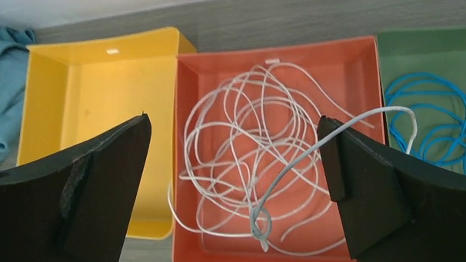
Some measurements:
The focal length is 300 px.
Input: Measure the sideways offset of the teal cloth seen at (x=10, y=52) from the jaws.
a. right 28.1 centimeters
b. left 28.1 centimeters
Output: b. left 28.1 centimeters
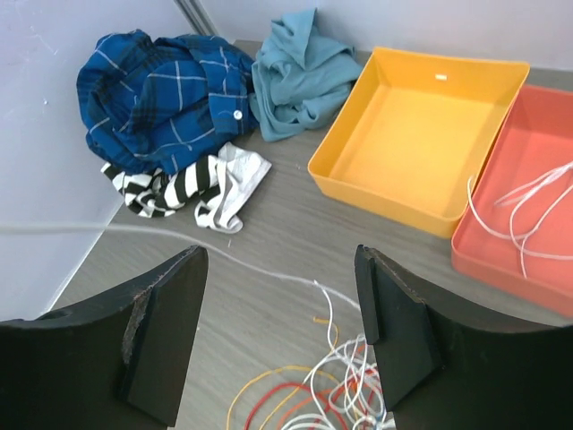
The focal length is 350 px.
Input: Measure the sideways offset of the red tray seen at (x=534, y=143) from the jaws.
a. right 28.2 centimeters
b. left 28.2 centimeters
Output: a. right 28.2 centimeters
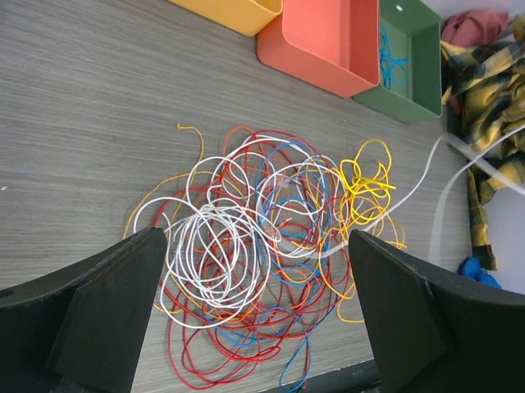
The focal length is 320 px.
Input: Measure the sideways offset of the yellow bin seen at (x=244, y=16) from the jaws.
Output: left 1.6 centimeters
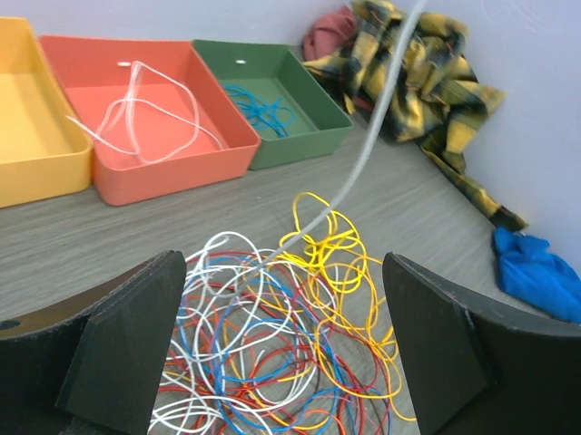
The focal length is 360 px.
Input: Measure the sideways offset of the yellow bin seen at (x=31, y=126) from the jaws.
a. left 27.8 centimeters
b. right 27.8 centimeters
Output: a. left 27.8 centimeters
